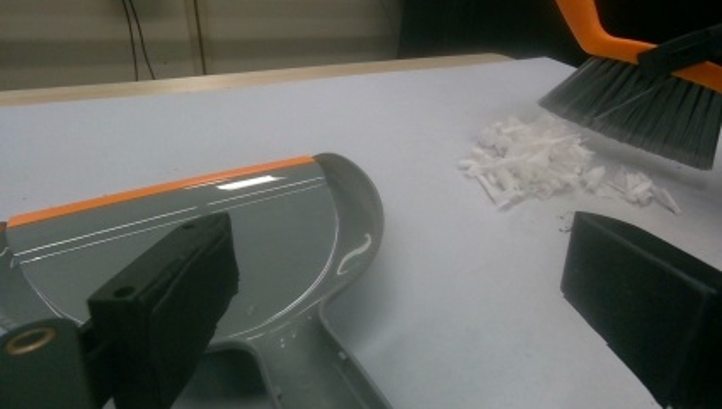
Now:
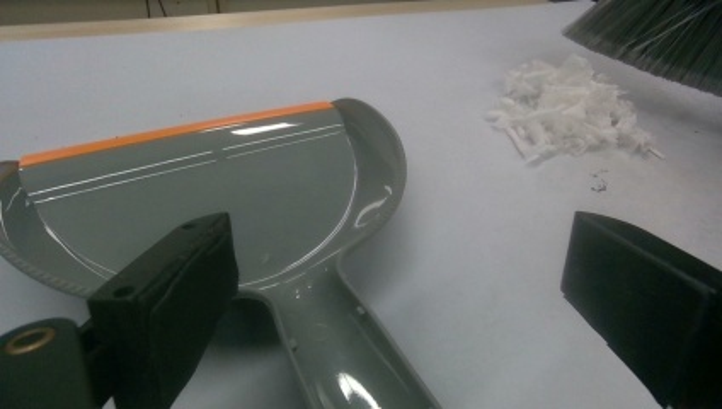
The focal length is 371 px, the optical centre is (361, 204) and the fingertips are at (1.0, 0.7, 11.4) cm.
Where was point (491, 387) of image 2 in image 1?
out of view
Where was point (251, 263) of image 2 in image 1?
[237, 314]
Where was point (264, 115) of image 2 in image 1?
[249, 170]
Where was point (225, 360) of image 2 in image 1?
out of view
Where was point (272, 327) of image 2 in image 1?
[257, 376]
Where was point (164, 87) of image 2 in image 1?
[151, 146]
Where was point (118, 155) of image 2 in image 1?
[105, 213]
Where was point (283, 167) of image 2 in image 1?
[267, 220]
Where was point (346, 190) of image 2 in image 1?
[328, 239]
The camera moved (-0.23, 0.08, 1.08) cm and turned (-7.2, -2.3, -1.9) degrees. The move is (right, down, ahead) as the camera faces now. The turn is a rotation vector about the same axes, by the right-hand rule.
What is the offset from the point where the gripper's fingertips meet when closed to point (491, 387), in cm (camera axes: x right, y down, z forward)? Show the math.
Match in image 1: out of view, so can't triangulate
Estimated depth ≈ 14.0 cm
Right of the camera = (x - centre x) · depth / focal length = (491 - 361) · 14.0 / 371 = 4.9 cm
Down from the camera = (y - centre y) · depth / focal length = (387 - 204) · 14.0 / 371 = 6.9 cm
From the fingertips = (right, down, depth) - fingertips = (4.9, 6.9, 14.0) - (1.0, 0.7, 11.4) = (3.9, 6.2, 2.6) cm
If I closed now, would that point be between the fingertips? no
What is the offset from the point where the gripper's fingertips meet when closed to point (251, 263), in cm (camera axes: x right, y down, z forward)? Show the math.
Match in image 1: (237, 314)
Lens distortion: small
Corrected for the turn = (237, 314) rotated by (7.2, 2.3, 1.9) degrees = (254, 260)
Parallax in x = 254 - 251 = 3 px, too small to triangulate
Estimated depth ≈ 16.6 cm
Right of the camera = (x - centre x) · depth / focal length = (251 - 361) · 16.6 / 371 = -4.9 cm
Down from the camera = (y - centre y) · depth / focal length = (263 - 204) · 16.6 / 371 = 2.6 cm
From the fingertips = (right, down, depth) - fingertips = (-4.9, 2.6, 16.6) - (1.0, 0.7, 11.4) = (-5.9, 1.9, 5.2) cm
If I closed now, would that point be between the fingertips? no
